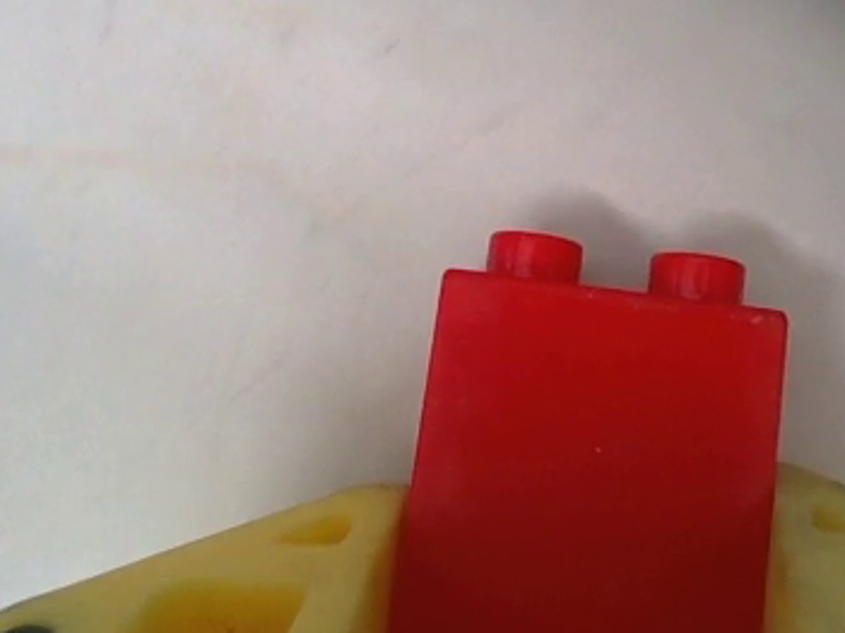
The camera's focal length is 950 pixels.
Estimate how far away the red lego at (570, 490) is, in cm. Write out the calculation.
True size ≈ 3.1 cm
Edge pixels: (412, 470), (771, 516)
Apparent size = sqrt((771 - 412)^2 + (516 - 470)^2) = 362 px
Depth = focal length * true size / apparent size = 950 * 3.1 / 362 = 8.1 cm
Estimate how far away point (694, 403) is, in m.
0.08
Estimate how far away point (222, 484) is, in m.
0.10
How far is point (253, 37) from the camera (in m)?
0.11
